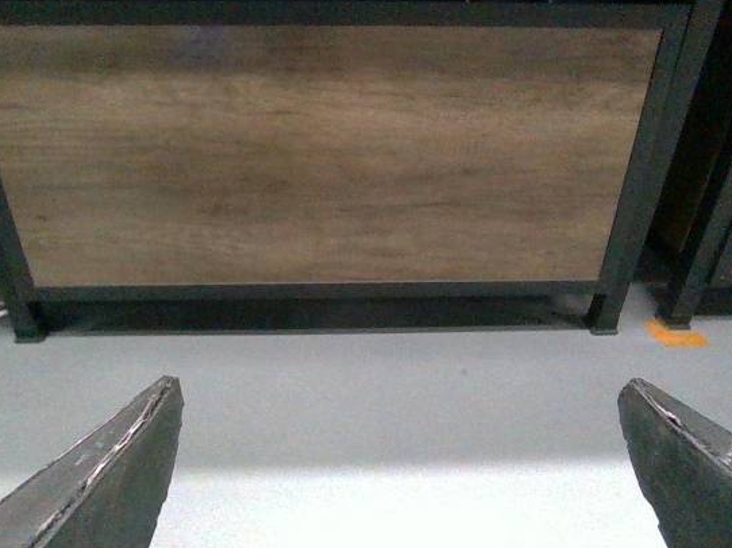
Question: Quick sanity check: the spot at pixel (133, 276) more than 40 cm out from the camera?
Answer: Yep.

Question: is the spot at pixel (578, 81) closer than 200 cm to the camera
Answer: Yep.

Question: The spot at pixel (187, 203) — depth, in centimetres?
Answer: 81.4 cm.

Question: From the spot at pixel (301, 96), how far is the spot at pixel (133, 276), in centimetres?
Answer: 41.3 cm.

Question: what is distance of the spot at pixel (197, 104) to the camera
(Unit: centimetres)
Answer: 73.3 cm.

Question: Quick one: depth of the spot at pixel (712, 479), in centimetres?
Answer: 7.8 cm.

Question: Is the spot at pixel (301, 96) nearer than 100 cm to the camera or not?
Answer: Yep.

